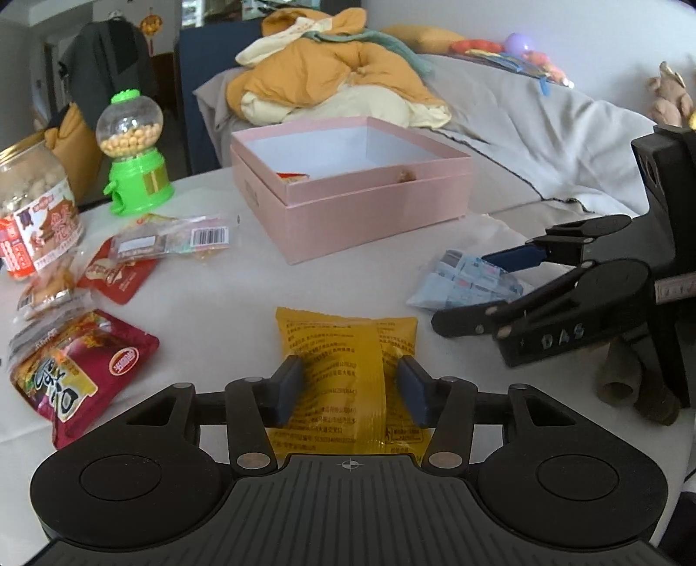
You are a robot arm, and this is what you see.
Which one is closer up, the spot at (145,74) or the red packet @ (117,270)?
The red packet @ (117,270) is the nearer one.
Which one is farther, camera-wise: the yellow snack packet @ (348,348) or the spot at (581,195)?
The farther one is the spot at (581,195).
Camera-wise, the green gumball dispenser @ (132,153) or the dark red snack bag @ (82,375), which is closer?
The dark red snack bag, by the look of it.
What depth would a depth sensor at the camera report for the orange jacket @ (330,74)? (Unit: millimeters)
Looks like 857 millimeters.
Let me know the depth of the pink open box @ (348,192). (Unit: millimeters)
246 millimeters.
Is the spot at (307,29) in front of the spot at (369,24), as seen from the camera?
yes
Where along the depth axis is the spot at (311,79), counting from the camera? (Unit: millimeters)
Depth: 838 millimeters.
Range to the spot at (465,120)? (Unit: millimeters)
936 millimeters, roughly.
